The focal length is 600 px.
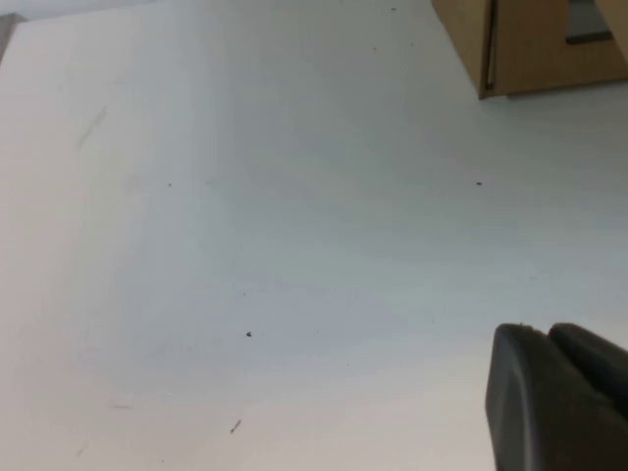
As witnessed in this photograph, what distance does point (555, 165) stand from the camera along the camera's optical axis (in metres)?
0.364

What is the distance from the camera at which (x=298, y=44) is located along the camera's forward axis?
1.805ft

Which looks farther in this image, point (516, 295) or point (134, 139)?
point (134, 139)

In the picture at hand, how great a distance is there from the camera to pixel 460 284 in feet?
0.997

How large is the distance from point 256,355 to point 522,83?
0.892 feet

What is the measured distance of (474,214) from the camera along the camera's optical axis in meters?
0.341

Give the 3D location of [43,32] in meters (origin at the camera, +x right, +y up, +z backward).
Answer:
(-0.297, 0.233, -0.672)

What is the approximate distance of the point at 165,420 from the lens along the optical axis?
0.887 feet

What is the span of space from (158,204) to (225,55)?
220mm

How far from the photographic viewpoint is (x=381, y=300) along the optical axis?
303mm

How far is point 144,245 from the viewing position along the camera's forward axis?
0.365 meters

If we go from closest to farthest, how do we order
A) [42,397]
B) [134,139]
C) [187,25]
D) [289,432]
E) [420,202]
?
[289,432], [42,397], [420,202], [134,139], [187,25]

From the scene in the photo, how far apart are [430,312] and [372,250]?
2.14 inches

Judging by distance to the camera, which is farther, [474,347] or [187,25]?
[187,25]

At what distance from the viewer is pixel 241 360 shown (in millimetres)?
288

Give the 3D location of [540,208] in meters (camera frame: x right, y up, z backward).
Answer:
(0.129, 0.018, -0.338)

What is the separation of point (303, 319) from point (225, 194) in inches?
4.94

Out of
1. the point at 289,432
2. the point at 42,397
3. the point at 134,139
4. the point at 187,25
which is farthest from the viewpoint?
the point at 187,25

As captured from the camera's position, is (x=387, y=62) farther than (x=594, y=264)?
Yes

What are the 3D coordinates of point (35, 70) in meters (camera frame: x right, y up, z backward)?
(-0.270, 0.169, -0.595)

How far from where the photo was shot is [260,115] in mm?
464

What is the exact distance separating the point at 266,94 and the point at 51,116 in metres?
0.187

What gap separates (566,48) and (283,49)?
0.248m
